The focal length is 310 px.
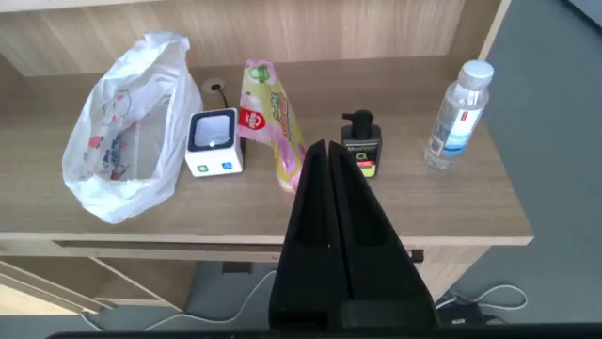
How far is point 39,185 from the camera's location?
22.73 inches

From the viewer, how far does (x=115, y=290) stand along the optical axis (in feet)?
3.33

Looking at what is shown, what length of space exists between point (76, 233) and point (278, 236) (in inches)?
13.28

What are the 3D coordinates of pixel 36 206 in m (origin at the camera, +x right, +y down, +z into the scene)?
(-0.472, 0.068, 0.549)

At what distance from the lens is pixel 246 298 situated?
107.3cm

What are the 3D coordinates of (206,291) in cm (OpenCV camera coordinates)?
(-33.4, 43.8, 110.0)

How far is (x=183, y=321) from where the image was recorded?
3.462ft

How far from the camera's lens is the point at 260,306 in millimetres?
1057

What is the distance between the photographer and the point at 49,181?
22.89 inches

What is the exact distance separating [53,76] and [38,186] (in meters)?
0.36

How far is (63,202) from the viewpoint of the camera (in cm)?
54.9

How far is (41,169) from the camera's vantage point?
0.60 meters

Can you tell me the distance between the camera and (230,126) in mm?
580

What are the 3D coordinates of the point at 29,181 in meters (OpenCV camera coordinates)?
(-0.516, 0.024, 0.585)
